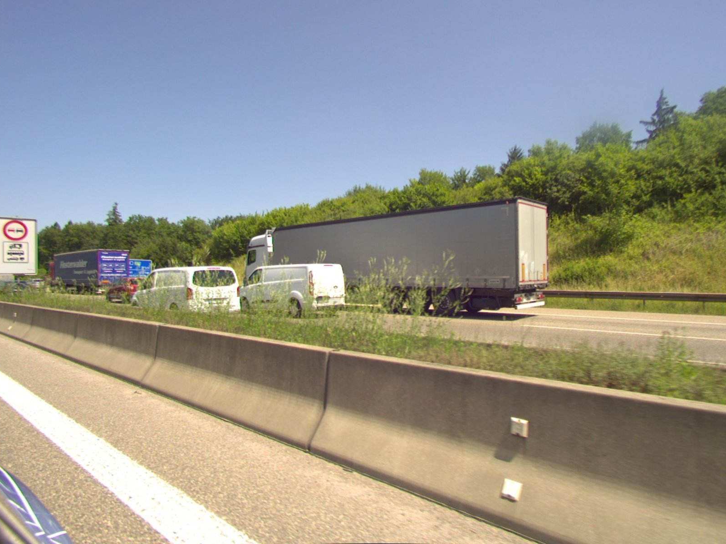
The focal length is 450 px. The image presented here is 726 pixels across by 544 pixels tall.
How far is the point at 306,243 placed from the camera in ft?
72.1

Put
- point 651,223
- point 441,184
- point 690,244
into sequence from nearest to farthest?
1. point 690,244
2. point 651,223
3. point 441,184

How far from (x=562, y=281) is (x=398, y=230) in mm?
6361

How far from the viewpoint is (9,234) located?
16.6 metres

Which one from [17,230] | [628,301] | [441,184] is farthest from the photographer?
[441,184]

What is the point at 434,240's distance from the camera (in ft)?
55.4

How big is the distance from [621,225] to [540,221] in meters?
12.5

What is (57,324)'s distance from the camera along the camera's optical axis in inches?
379

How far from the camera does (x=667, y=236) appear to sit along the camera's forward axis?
22.7 metres

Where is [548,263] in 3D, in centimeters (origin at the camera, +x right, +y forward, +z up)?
(621, 1487, 28)

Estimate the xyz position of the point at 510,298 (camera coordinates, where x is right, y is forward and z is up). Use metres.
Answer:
(5.29, 16.05, -0.93)

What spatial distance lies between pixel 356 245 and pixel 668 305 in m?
12.6

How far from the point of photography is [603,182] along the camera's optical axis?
27.2 m

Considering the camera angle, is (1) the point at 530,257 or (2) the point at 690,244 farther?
(2) the point at 690,244

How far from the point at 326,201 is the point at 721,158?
33.2 metres

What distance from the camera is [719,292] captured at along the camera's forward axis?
1864cm

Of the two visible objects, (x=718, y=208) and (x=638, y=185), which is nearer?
(x=718, y=208)

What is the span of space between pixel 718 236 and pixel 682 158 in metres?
6.07

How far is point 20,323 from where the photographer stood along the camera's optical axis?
39.4 feet

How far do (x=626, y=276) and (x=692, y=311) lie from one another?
5385mm

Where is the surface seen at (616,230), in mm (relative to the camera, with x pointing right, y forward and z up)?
(13424, 23455, 2108)

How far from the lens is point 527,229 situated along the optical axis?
14.4 metres
